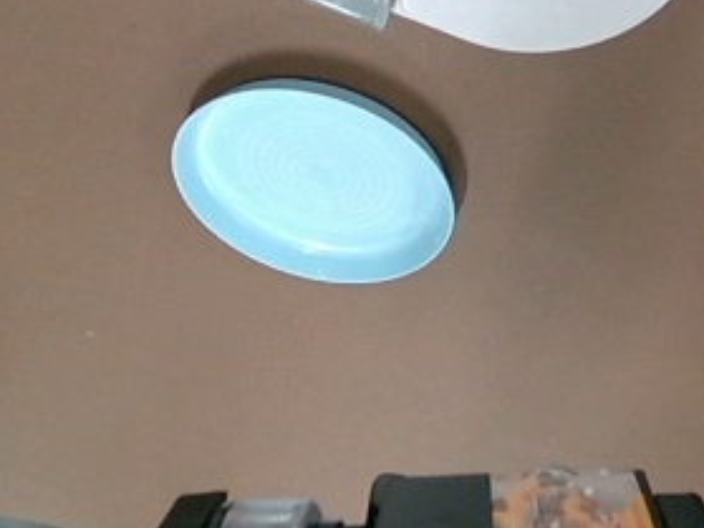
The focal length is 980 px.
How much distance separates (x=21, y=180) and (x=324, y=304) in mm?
240

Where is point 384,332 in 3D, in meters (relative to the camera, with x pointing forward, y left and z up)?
(0.807, -0.029, -0.054)

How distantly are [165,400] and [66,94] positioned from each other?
0.399 meters

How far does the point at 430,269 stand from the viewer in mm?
725

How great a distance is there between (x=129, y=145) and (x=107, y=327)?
25.2cm

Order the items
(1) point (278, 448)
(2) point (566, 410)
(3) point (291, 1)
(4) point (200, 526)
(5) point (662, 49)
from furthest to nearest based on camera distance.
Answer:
(1) point (278, 448) → (2) point (566, 410) → (3) point (291, 1) → (5) point (662, 49) → (4) point (200, 526)

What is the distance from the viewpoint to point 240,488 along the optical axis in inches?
43.85

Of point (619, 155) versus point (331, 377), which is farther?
point (331, 377)

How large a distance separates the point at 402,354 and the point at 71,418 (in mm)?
401

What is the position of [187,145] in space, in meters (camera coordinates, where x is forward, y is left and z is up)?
(0.651, 0.104, 0.078)

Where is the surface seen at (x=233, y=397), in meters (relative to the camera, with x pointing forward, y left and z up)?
(0.949, 0.106, -0.122)

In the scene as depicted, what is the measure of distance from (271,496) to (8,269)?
1.351 ft

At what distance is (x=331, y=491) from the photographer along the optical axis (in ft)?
3.523

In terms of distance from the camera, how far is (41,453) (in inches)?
45.23

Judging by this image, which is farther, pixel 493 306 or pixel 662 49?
pixel 493 306

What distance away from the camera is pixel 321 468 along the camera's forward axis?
1033mm

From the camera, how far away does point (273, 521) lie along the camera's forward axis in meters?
0.146

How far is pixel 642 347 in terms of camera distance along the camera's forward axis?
74.6 cm

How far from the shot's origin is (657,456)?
875 millimetres

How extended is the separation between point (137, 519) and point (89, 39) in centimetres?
77.6

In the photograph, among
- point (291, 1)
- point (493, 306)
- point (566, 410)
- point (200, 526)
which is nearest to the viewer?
point (200, 526)

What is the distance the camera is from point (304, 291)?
0.785 meters

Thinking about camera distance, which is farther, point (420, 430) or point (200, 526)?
point (420, 430)
